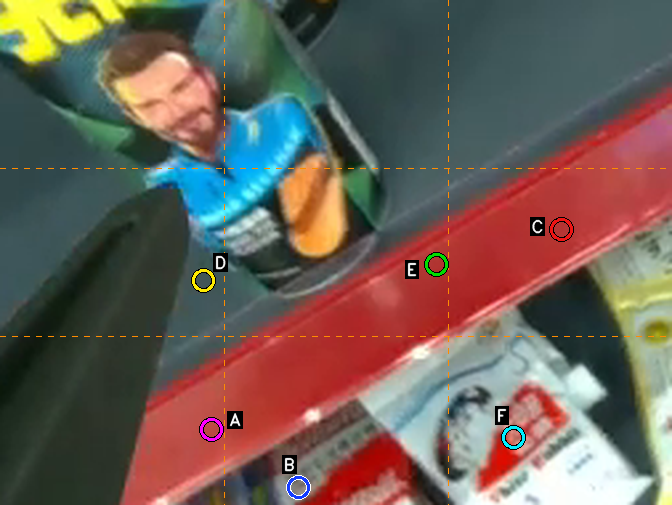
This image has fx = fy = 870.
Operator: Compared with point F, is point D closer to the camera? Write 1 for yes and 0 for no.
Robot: 1
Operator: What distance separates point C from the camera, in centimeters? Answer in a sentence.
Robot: It's about 29.6 centimeters away.
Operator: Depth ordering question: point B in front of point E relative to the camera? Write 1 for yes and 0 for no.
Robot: 0
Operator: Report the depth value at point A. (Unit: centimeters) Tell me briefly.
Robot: 31.6 centimeters, roughly.
